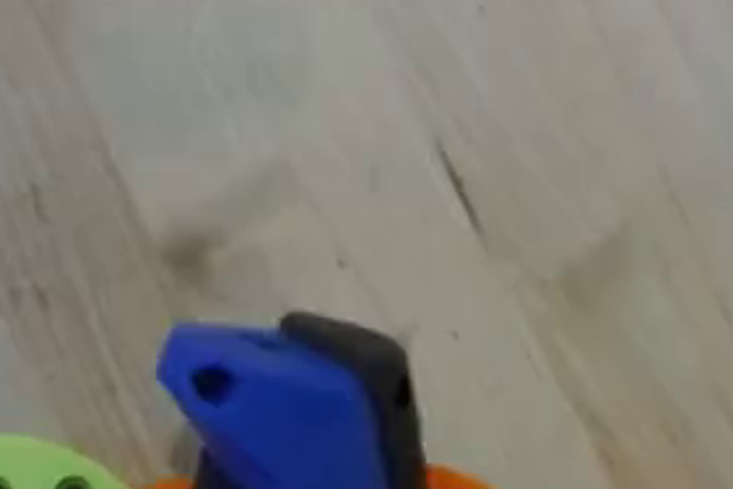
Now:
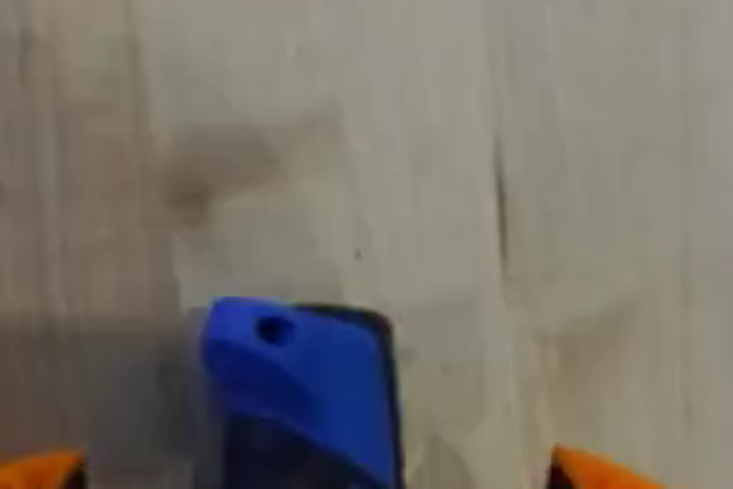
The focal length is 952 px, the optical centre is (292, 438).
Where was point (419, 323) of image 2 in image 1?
[415, 302]
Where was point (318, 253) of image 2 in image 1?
[306, 272]
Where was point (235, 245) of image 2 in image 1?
[234, 285]
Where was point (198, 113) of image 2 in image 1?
[177, 197]
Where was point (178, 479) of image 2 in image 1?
hidden
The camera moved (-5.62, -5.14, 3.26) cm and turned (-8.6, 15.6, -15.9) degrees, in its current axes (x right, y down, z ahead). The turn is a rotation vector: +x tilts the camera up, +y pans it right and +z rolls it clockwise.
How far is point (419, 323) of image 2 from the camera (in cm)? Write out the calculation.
Match in image 1: (415, 302)
Lens distortion: small
With the camera's turn undone = (415, 302) rotated by (8.6, -15.6, 15.9) degrees = (211, 158)
Parallax in x = 211 - 419 = -208 px
Pixels from centre = 211 - 292 = -81 px
Depth = (focal length × move right - pixels from centre × move ahead) / parallax = (952 × (-5.62) - (-81) × 3.26) / (-208) = (-5350.24 - (-264.06)) / (-208) = -5086.18 / (-208) = 24.5 cm
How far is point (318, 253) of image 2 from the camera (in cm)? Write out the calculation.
Match in image 1: (306, 272)
Lens distortion: small
With the camera's turn undone = (306, 272) rotated by (8.6, -15.6, 15.9) degrees = (109, 88)
Parallax in x = 109 - 318 = -209 px
Pixels from centre = 109 - 292 = -183 px
Depth = (focal length × move right - pixels from centre × move ahead) / parallax = (952 × (-5.62) - (-183) × 3.26) / (-209) = (-5350.24 - (-596.58)) / (-209) = -4753.66 / (-209) = 22.7 cm
